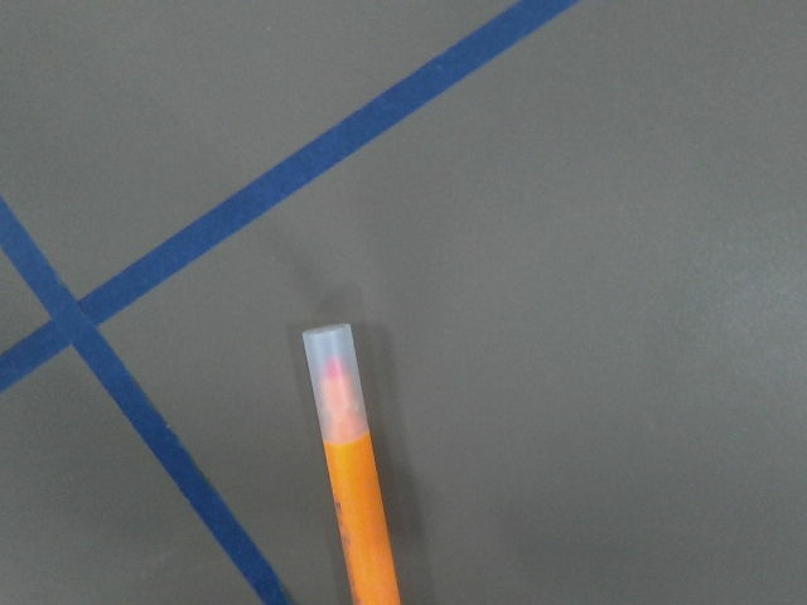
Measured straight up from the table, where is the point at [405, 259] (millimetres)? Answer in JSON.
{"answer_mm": 0}
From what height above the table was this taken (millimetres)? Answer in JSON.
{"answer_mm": 191}
